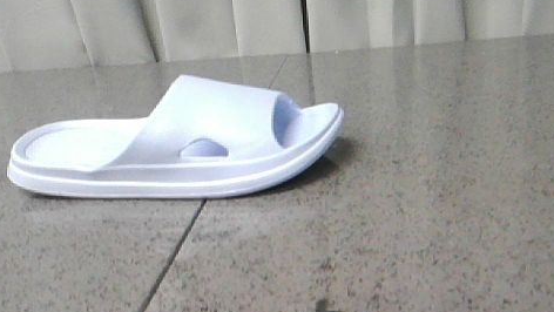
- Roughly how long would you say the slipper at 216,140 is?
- 23.1 centimetres.
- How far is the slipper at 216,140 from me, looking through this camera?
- 37.0 centimetres.
